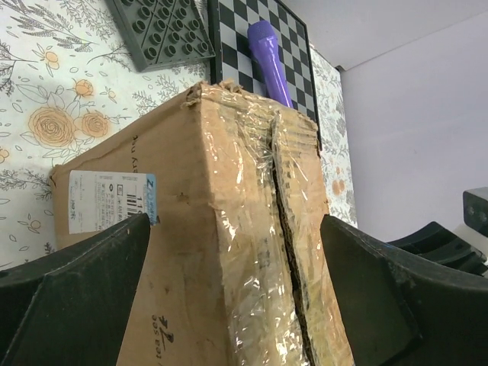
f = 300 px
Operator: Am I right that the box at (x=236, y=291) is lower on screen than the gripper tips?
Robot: Yes.
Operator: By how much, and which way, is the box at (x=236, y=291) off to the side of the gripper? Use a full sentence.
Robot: To line the gripper up with the box, it needs to move 0.1 cm to the right.
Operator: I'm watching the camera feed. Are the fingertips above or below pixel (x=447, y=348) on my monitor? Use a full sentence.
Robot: The fingertips appear above pixel (x=447, y=348) in the picture.
